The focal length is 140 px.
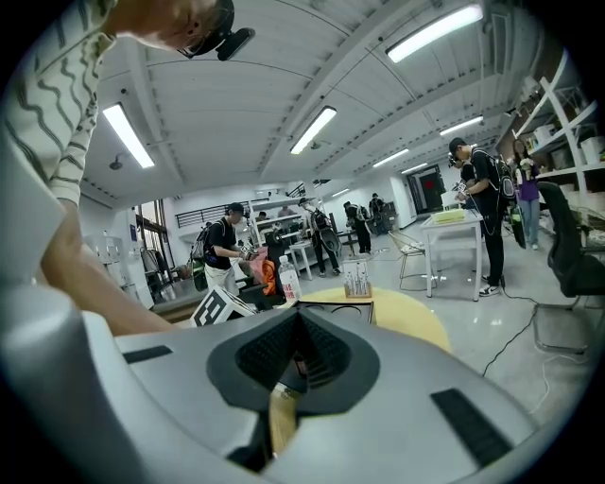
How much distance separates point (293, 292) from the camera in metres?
0.511

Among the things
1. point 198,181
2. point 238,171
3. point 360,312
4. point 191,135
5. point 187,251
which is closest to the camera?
point 360,312

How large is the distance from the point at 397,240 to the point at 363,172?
4141 millimetres

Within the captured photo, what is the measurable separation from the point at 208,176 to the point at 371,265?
13.703 feet

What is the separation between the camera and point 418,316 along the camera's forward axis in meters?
0.307

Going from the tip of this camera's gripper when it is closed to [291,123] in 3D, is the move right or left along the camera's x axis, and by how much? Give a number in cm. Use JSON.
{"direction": "left", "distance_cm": 16.3}

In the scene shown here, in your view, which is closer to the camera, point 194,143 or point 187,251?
point 194,143

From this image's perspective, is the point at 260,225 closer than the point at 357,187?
Yes

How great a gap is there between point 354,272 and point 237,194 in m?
6.543

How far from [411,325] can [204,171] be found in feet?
12.708

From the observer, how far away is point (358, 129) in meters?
2.631

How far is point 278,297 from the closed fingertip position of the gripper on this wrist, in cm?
143.8

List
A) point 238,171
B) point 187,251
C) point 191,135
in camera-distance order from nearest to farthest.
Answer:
point 191,135 → point 238,171 → point 187,251

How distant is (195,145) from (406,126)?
458.1cm

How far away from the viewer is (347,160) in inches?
160.94

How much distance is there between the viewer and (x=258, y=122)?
189.0cm

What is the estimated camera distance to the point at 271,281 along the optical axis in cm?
150.1

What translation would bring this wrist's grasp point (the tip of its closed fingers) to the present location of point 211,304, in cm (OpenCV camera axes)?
(-11.4, 3.4, 5.6)

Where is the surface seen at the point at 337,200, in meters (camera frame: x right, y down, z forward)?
(1.392, -1.509, 5.389)

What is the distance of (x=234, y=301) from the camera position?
0.565 ft

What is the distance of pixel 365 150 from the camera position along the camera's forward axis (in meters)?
3.638

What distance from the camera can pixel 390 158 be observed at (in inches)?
141.95

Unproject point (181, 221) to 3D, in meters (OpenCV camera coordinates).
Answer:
(-6.193, -0.916, 6.063)

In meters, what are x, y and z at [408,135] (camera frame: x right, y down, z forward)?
(2.974, -2.903, 2.911)

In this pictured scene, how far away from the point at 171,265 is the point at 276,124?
7755mm

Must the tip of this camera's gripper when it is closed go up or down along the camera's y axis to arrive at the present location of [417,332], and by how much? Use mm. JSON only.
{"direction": "down", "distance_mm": 177}

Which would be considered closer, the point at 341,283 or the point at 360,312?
the point at 360,312
